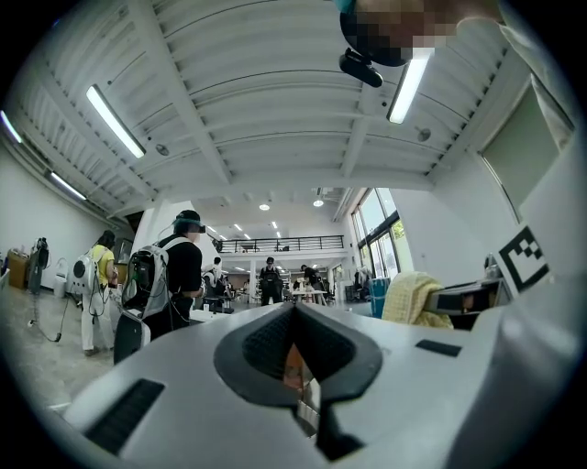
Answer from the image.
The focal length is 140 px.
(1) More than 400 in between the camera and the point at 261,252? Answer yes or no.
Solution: no
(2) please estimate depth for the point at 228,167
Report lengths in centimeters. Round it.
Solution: roughly 201 cm
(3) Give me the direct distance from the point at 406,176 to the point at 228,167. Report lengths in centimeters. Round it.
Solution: roughly 320 cm
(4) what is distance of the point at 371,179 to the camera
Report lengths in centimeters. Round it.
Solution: roughly 205 cm
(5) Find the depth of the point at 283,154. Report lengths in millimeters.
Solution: roughly 1870 mm
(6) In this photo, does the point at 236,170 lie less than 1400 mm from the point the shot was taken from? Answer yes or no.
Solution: no
